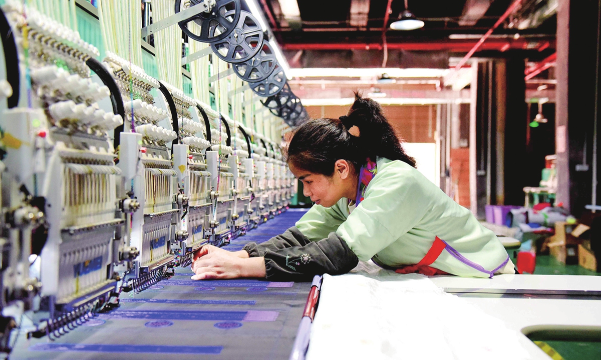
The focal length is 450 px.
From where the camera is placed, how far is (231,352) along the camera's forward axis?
972 millimetres

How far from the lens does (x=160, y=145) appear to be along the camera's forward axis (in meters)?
1.80

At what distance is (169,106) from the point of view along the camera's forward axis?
200 cm

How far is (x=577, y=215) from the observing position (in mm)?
5910

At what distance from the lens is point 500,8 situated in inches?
279

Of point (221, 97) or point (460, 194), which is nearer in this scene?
point (221, 97)

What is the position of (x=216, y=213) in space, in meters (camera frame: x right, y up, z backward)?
(-0.47, -0.19, -2.54)

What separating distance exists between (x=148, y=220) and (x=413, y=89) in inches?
499

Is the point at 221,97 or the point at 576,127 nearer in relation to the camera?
the point at 221,97

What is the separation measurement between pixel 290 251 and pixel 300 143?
41 cm

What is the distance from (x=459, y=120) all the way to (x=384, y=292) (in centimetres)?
1217

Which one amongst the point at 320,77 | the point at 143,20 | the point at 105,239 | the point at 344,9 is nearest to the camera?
the point at 105,239

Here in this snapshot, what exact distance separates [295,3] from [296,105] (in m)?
1.89

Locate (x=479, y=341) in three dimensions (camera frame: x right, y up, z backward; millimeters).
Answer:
(435, -394, -1109)

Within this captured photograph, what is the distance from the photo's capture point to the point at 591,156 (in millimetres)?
5812

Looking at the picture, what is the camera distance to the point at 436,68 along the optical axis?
27.7ft

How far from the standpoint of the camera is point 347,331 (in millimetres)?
1056

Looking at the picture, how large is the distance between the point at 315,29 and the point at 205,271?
7.01 m

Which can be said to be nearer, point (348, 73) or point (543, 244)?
point (543, 244)

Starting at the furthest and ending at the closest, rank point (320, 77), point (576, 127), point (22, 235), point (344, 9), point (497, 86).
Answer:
point (320, 77), point (497, 86), point (344, 9), point (576, 127), point (22, 235)

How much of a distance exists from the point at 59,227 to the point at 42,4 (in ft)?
1.96

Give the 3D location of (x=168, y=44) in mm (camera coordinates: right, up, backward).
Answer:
(-702, 720, -2410)

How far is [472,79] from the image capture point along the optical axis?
964 centimetres
